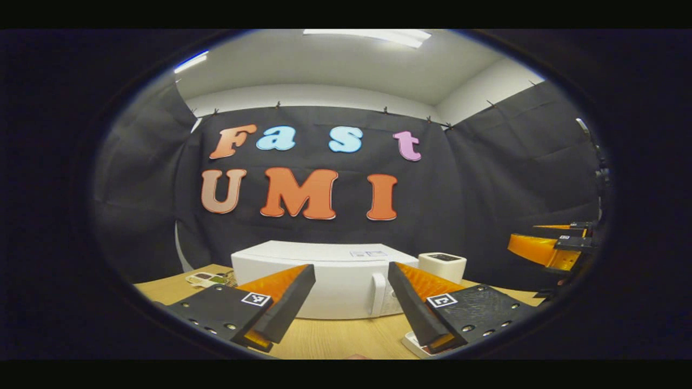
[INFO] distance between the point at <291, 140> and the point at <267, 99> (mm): 880
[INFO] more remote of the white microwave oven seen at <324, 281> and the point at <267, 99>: point at <267, 99>
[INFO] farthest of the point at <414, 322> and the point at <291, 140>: point at <291, 140>
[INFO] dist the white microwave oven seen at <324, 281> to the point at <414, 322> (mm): 295
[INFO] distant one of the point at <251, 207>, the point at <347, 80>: point at <347, 80>
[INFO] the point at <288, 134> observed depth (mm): 1056
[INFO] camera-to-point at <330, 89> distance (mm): 1570
